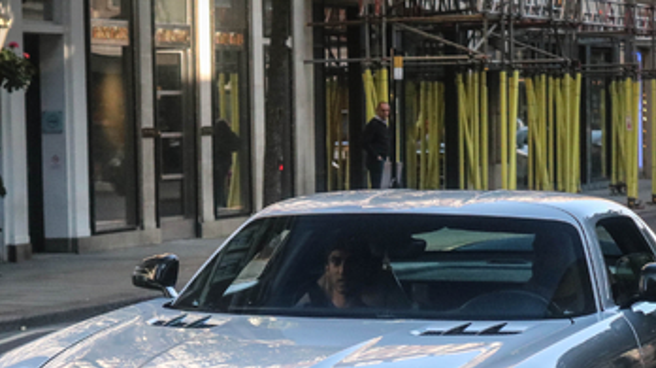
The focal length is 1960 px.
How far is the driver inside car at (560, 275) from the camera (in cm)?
702.3
